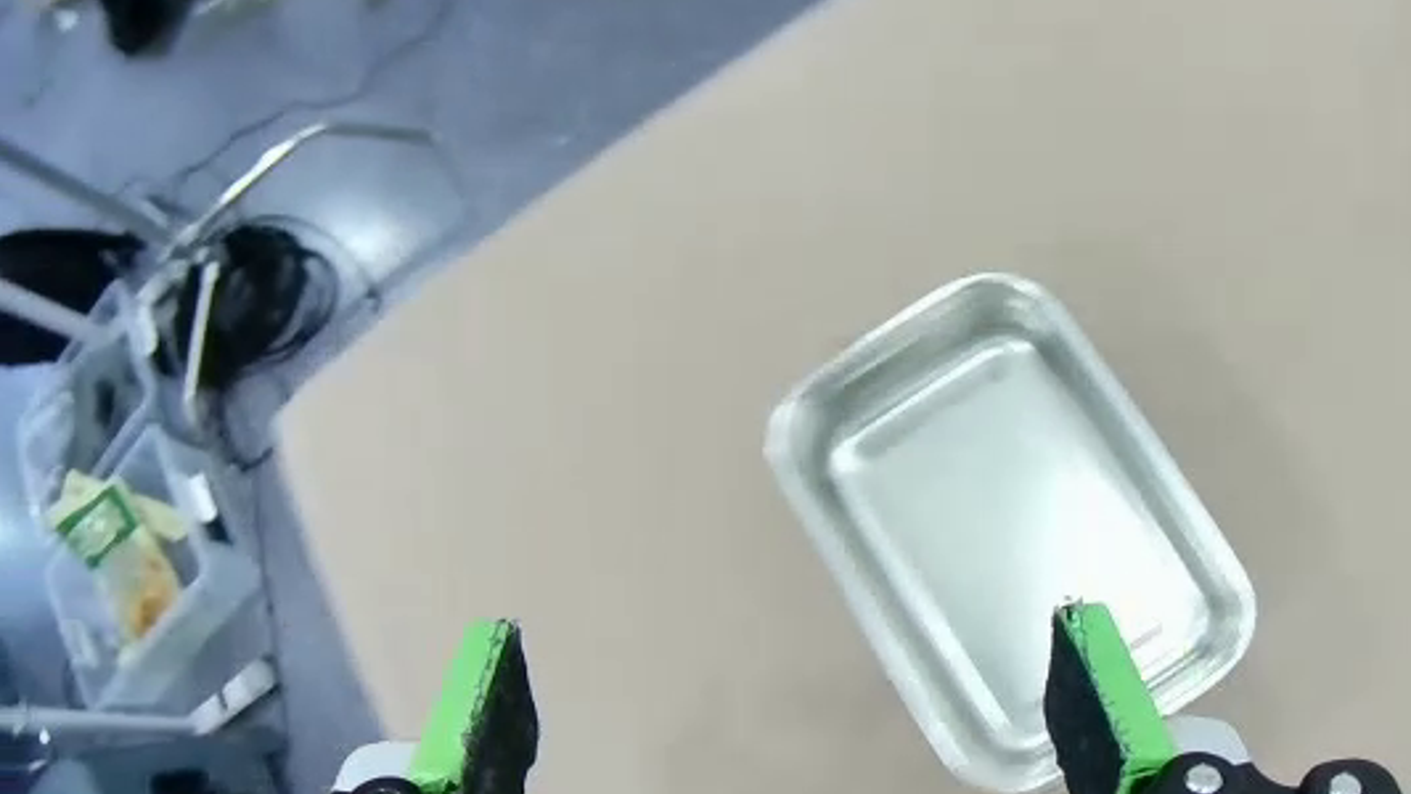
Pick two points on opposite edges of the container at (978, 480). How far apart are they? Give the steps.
Actual span ≈ 14.2 cm
Edge pixels: (861, 626), (1155, 437)
Span in the image = √((1155 - 861)² + (626 - 437)²) = 350 px
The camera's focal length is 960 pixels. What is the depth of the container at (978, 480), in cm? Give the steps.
Depth = focal length · actual span / span in the image = 960 · 14.2 / 350 = 38.9 cm
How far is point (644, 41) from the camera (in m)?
1.588
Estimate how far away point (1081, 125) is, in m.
0.431
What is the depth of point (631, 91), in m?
1.571
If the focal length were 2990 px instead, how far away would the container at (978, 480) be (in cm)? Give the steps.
Depth = focal length · actual span / span in the image = 2990 · 14.2 / 350 = 121.3 cm
